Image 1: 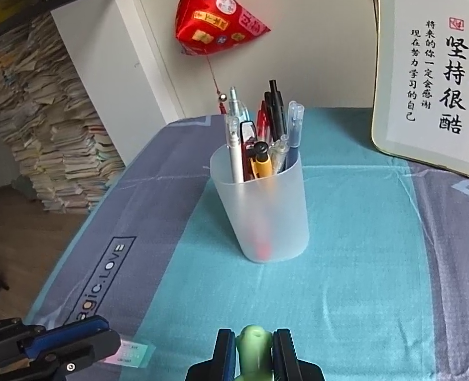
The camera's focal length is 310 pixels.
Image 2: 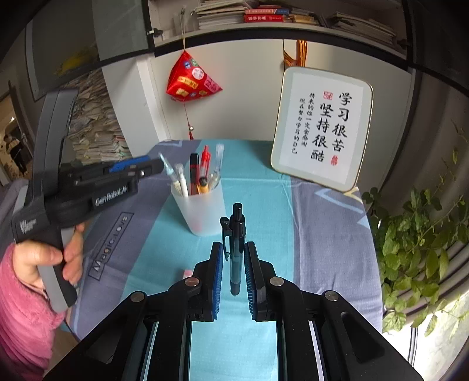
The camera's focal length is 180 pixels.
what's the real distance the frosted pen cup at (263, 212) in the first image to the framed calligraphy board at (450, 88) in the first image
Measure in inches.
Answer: Roughly 10.8 in.
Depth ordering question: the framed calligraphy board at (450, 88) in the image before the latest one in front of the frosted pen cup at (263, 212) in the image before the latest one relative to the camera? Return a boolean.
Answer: False
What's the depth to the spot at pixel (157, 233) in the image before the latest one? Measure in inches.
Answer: Roughly 13.8 in.
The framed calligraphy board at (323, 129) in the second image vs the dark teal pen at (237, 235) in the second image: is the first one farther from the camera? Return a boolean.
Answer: True
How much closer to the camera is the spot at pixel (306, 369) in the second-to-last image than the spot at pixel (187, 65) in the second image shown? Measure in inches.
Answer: 15.1 in.
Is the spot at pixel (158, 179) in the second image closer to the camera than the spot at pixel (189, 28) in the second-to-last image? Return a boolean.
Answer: True
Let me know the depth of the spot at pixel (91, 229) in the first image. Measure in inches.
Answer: Roughly 15.7 in.
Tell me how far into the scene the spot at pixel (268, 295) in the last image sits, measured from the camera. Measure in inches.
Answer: Roughly 2.9 in.
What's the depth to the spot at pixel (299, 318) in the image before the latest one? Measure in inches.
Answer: Roughly 8.8 in.
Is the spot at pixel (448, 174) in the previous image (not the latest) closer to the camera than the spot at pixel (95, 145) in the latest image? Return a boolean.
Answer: True
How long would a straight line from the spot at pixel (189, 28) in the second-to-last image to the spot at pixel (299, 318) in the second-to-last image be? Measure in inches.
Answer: Roughly 20.6 in.
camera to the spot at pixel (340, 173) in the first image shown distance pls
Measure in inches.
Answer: Roughly 13.7 in.
